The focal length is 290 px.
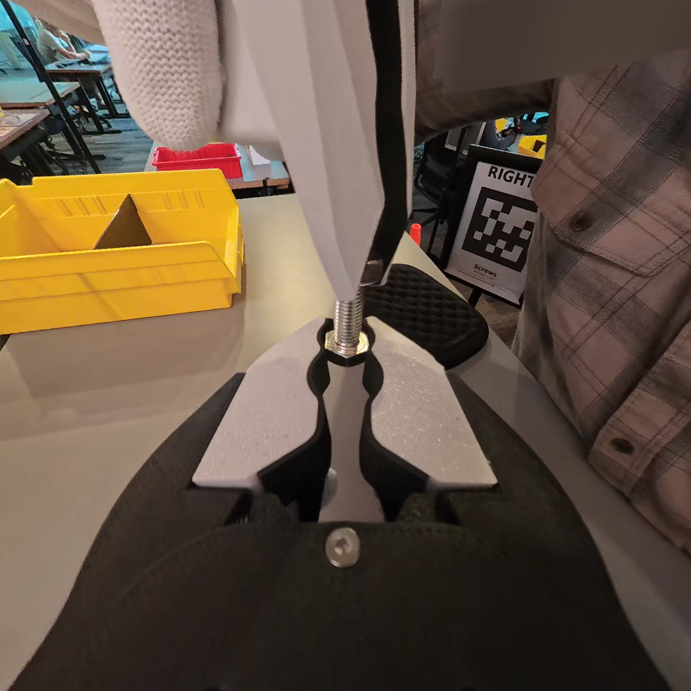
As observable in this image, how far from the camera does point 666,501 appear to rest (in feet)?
0.665

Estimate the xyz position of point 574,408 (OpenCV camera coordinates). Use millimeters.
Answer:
(201, 55, 254)

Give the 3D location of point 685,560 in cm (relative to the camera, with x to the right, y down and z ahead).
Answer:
(25.5, 16.1, 21.7)

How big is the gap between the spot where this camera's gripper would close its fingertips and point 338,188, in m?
0.083

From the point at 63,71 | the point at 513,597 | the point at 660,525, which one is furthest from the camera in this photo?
the point at 63,71

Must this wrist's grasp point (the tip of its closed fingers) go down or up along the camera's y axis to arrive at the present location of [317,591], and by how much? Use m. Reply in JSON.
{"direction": "down", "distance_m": 0.048}

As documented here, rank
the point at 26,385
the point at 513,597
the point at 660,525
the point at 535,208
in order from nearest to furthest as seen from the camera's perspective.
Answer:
the point at 513,597
the point at 660,525
the point at 26,385
the point at 535,208

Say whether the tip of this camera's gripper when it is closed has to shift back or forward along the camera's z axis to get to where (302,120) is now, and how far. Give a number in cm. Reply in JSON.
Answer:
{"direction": "back", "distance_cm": 8.8}

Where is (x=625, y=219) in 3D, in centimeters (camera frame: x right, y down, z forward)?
(18.8, -8.5, 19.5)

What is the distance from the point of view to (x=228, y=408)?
3.16 inches

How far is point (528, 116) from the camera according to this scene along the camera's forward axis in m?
3.072

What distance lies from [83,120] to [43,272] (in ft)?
22.742

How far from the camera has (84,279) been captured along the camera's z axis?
0.305 m

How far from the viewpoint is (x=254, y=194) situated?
1687 mm

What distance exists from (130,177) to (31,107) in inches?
160.32

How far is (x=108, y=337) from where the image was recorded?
1.134ft

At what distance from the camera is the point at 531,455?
6.8cm

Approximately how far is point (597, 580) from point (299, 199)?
0.091 m

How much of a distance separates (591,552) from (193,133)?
11.8 cm

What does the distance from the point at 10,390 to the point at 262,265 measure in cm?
31.4

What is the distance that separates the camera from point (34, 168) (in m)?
2.824

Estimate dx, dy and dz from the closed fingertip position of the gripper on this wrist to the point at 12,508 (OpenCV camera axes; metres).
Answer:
(-0.261, 0.138, 0.084)

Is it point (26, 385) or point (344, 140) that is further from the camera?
point (26, 385)

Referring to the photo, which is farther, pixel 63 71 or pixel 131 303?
pixel 63 71

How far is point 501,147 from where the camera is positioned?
6.305 feet

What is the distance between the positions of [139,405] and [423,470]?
0.318m

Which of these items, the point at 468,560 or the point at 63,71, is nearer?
the point at 468,560
